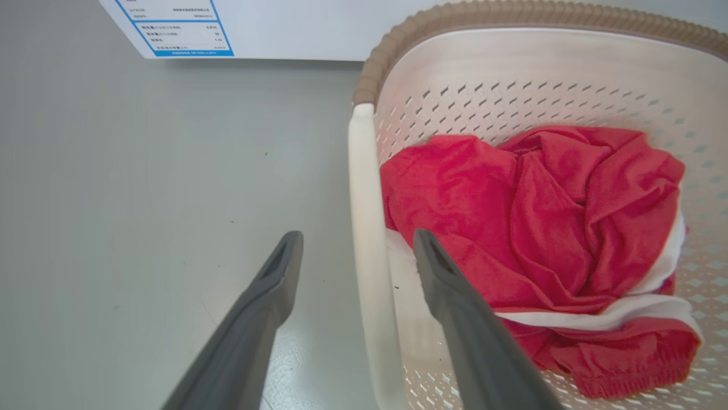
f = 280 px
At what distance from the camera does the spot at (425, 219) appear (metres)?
0.226 metres
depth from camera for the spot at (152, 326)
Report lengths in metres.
0.246 metres
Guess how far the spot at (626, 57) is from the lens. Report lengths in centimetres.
18.2 centimetres
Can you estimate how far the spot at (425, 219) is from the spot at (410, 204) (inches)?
0.6 inches
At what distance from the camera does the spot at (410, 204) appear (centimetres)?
23.0 centimetres
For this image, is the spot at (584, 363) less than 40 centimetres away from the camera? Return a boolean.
true
